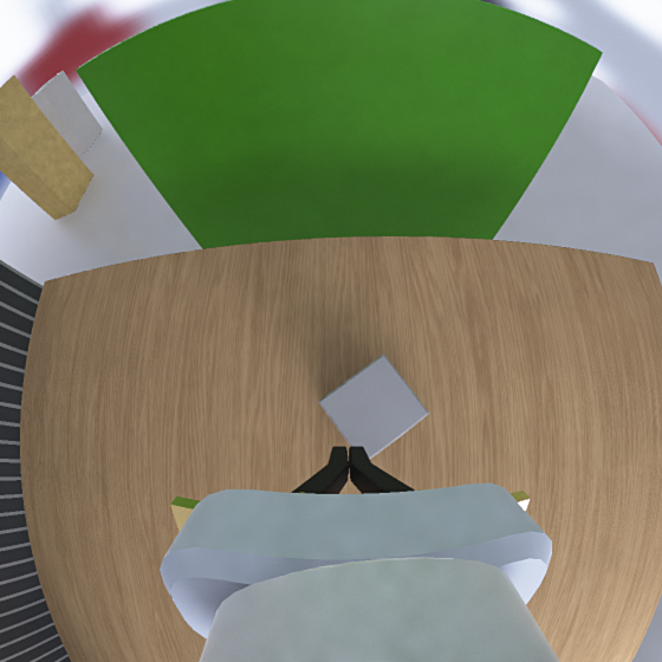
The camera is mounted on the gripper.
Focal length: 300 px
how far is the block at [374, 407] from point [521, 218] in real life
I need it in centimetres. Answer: 143.8
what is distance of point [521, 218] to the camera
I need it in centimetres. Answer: 114.1
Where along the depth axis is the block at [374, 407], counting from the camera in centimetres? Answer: 17.8
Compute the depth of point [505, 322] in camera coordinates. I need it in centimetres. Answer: 23.3
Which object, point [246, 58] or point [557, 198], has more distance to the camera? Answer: point [557, 198]
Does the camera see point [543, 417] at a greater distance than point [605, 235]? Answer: No
